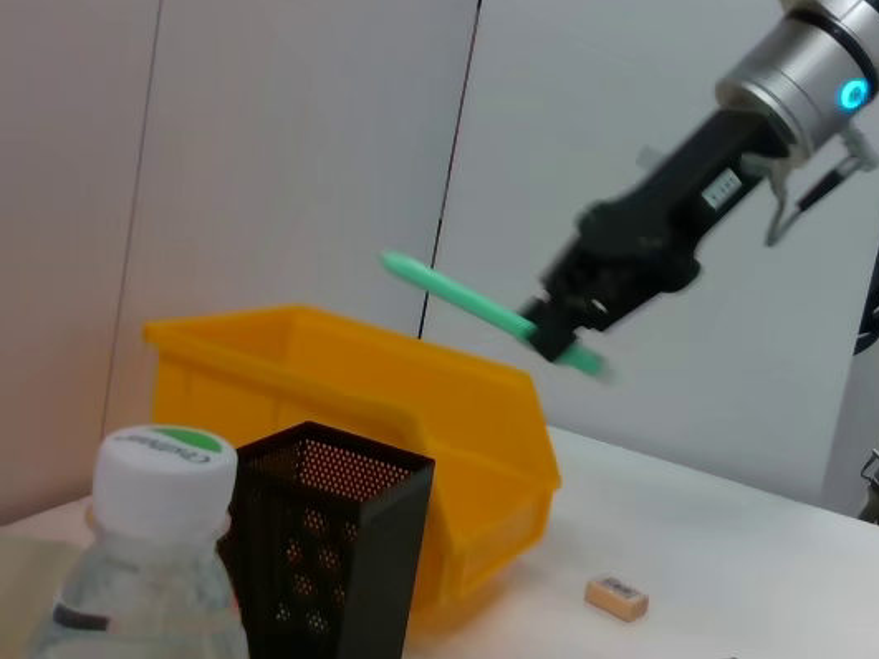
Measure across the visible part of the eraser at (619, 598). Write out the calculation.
Real size ~ 3.7 cm
Opposite edges: (588, 583), (646, 612)
Size in pixels = sqrt((646 - 588)**2 + (612 - 583)**2) = 65 px
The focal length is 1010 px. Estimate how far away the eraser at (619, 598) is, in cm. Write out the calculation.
Depth = focal length * real size / size in pixels = 1010 * 3.7 / 65 = 57.5 cm
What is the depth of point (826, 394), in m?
0.893
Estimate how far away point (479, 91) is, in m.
0.973
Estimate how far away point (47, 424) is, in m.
0.580
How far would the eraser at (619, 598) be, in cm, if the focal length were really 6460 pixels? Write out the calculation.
Depth = focal length * real size / size in pixels = 6460 * 3.7 / 65 = 367.7 cm
